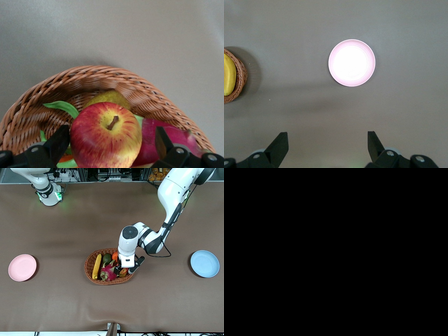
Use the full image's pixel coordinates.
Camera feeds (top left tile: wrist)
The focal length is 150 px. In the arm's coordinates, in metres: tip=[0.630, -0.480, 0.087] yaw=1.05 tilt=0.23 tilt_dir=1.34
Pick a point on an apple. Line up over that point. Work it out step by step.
Apple: pixel (106, 136)
Spot straight below the gripper: (112, 134)
Gap right in the image ≈ -0.011 m
Gap up in the image ≈ 0.012 m
Image right, in the arm's axes = (cos(yaw), sin(yaw)) = (cos(1.05), sin(1.05)) = (0.498, 0.867)
Image up, in the arm's axes = (-sin(yaw), cos(yaw)) = (-0.867, 0.498)
Move = gap right × image right + gap up × image up = -0.011 × (0.498, 0.867) + 0.012 × (-0.867, 0.498) = (-0.016, -0.004) m
Goal = tip + move = (0.630, -0.480) + (-0.016, -0.004) = (0.614, -0.484) m
Distance to move = √((-0.016)² + (-0.004)²) = 0.016 m
Lined up before moving (within 0.02 m)? 0.016 < 0.02, so yes
